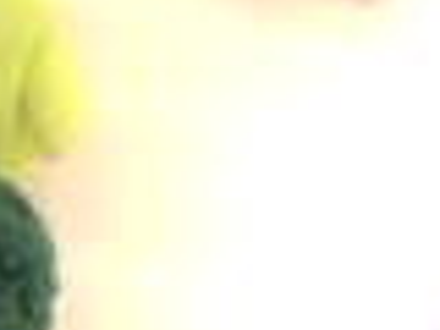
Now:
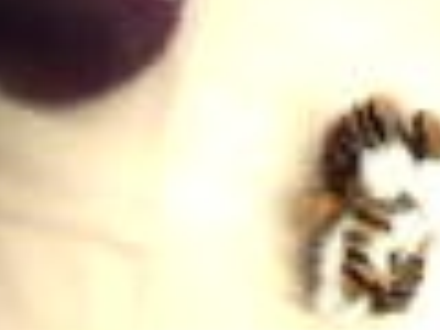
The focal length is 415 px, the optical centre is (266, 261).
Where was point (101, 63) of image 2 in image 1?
out of view
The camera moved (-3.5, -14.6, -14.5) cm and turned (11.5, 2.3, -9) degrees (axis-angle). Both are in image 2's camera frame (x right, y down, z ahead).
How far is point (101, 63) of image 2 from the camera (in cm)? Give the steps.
Same point in image 1: out of view, so can't triangulate
Depth by eye: about 19.1 cm
